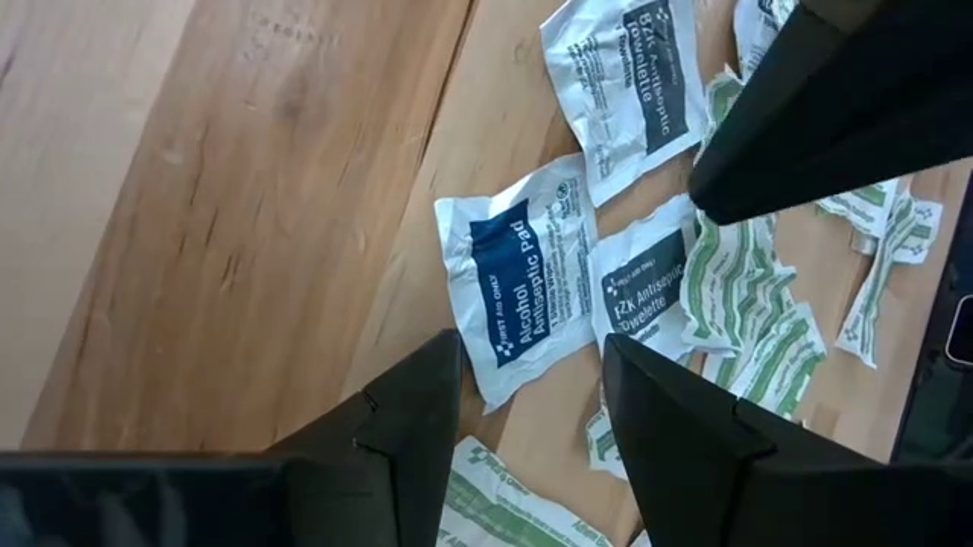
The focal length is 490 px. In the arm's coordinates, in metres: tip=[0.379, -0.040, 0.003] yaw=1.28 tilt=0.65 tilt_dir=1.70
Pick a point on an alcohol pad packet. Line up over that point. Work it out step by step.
Alcohol pad packet: at (517, 281)
Where the gripper would land: (521, 358)
Offset right in the image ≈ -0.004 m
Offset up in the image ≈ 0.019 m
Image right, in the arm's axes = (cos(yaw), sin(yaw)) = (cos(1.28), sin(1.28)) = (0.287, 0.958)
Image up, in the arm's axes = (-sin(yaw), cos(yaw)) = (-0.958, 0.287)
Move = offset right × image right + offset up × image up = -0.004 × (0.287, 0.958) + 0.019 × (-0.958, 0.287) = (-0.019, 0.002) m
New position = tip + move = (0.379, -0.040) + (-0.019, 0.002) = (0.360, -0.038) m
Distance to move = √((-0.019)² + 0.002²) = 0.019 m
Lined up before moving (within 0.02 m)? 0.019 < 0.02, so yes
